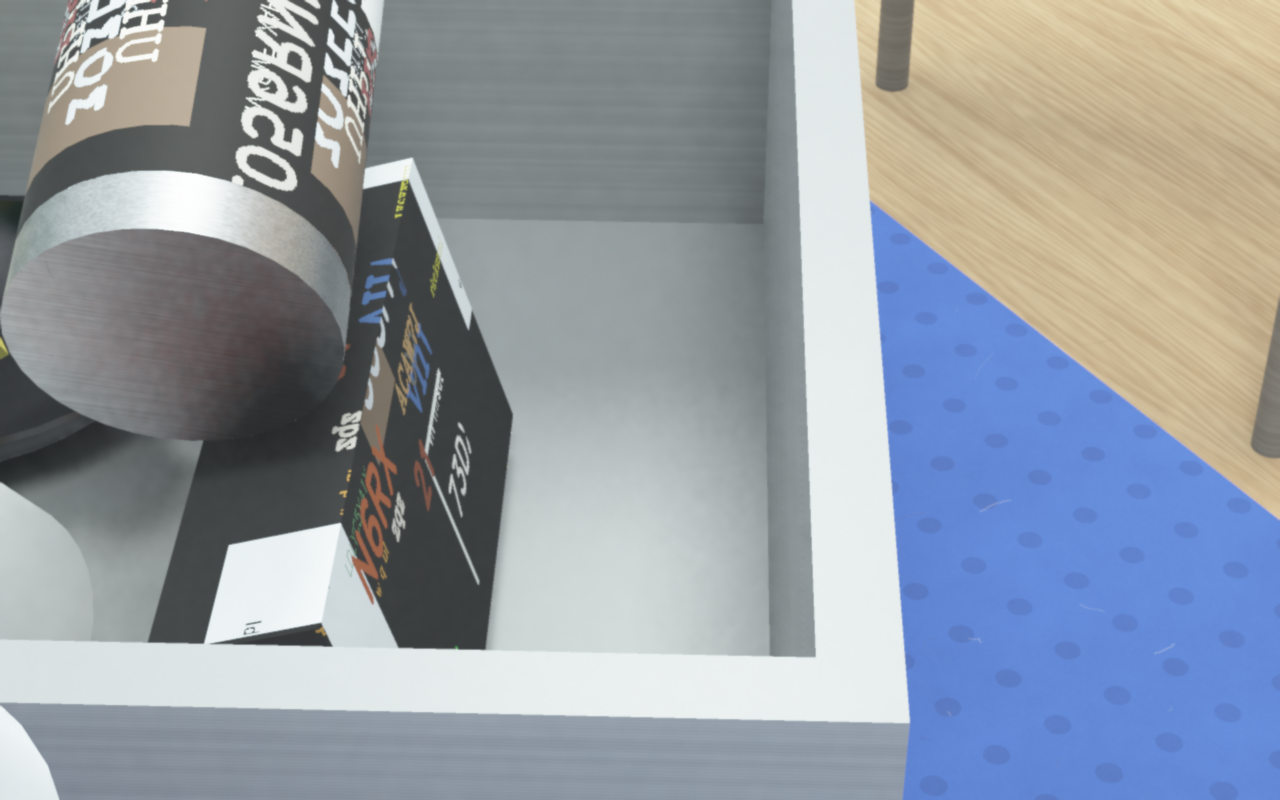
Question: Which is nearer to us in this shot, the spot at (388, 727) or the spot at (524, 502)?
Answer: the spot at (388, 727)

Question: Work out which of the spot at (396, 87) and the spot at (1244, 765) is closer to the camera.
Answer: the spot at (1244, 765)

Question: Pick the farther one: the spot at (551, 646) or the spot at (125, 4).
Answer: the spot at (551, 646)

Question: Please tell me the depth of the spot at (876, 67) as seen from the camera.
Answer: about 81.4 in

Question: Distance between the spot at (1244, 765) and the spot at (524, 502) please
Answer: about 8.0 in

